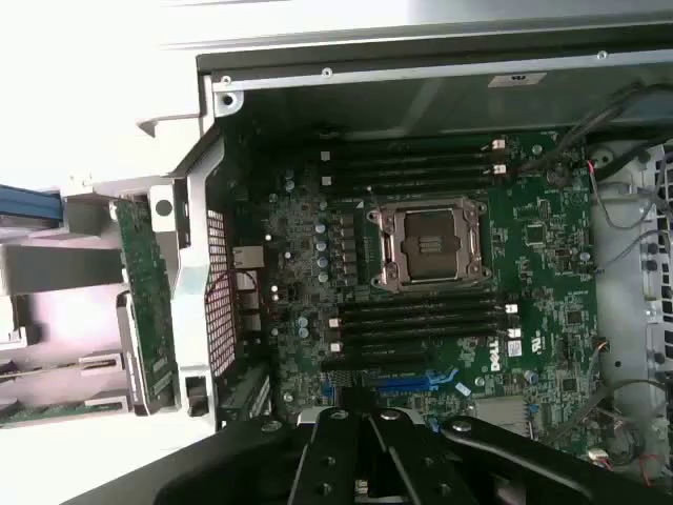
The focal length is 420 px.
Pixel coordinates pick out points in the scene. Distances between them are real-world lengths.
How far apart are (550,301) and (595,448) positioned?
0.137m

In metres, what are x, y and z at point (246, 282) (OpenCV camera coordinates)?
(-0.070, 0.020, 0.329)

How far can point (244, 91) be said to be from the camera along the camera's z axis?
207 mm

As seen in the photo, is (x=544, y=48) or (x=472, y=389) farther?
(x=472, y=389)

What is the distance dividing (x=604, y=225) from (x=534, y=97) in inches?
6.18

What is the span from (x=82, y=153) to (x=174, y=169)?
0.279ft

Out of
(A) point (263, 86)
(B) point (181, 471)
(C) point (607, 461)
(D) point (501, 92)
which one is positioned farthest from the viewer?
(C) point (607, 461)

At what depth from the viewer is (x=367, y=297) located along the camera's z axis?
358 mm

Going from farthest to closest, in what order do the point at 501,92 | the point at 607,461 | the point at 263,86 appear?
the point at 607,461 > the point at 501,92 > the point at 263,86

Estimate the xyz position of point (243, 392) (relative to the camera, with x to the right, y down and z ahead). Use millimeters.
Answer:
(-61, 89, 273)

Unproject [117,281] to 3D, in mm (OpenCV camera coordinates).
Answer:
(-190, 21, 359)

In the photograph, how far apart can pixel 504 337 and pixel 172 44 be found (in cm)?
32.7

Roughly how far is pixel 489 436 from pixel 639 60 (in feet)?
0.778

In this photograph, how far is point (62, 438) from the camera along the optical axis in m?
0.370

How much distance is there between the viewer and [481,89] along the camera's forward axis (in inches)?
10.32

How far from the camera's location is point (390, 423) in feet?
0.339

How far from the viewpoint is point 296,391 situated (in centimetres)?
36.0

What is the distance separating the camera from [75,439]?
370mm

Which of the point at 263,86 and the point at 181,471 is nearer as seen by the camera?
the point at 181,471

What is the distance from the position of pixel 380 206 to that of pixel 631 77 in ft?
0.626

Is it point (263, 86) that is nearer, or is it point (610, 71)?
point (263, 86)

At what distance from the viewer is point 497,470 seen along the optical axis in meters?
0.091

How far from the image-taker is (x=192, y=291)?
207mm
